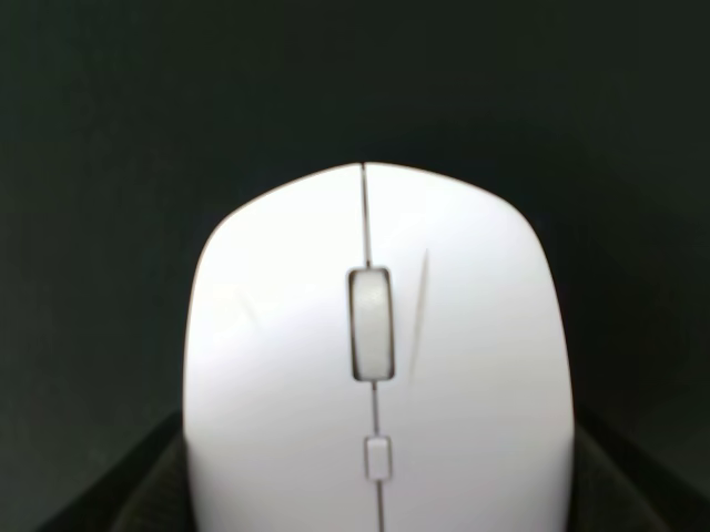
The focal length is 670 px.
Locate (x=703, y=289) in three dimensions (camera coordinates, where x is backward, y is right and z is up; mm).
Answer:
(-139, 72, -4)

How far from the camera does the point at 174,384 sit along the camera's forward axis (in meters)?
0.149

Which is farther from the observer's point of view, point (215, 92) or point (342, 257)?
point (215, 92)

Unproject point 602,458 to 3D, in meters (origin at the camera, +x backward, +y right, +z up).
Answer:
(-0.105, 0.039, -0.029)

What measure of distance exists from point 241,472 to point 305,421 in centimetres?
1.3

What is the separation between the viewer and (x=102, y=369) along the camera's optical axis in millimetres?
150

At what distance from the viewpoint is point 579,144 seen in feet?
0.454

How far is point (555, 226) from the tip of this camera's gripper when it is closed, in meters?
0.059

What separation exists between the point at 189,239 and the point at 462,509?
0.263 ft

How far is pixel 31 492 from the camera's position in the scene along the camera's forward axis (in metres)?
0.154

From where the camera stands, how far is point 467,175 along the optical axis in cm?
14.1

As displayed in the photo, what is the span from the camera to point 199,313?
0.359ft

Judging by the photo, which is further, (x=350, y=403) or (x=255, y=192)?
(x=255, y=192)

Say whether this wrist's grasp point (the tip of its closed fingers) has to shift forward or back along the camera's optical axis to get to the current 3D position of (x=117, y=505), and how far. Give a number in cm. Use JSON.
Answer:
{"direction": "back", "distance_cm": 2.2}

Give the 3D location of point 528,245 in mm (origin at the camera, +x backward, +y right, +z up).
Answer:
(-110, 29, 4)

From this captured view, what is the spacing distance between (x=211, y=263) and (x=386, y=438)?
4.0 centimetres

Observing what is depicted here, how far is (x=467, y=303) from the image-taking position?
0.346ft

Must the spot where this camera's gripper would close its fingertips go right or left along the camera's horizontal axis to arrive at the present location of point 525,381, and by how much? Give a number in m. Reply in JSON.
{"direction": "right", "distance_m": 0.022}

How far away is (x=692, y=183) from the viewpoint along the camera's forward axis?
13.7 cm

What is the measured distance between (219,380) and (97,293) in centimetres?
5.6

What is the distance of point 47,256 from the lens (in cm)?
14.8

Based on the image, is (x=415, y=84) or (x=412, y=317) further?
(x=415, y=84)

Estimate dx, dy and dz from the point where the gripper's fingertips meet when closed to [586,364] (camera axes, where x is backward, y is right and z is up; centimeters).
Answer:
(-2.4, 4.5, 1.1)

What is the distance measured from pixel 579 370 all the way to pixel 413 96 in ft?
0.224
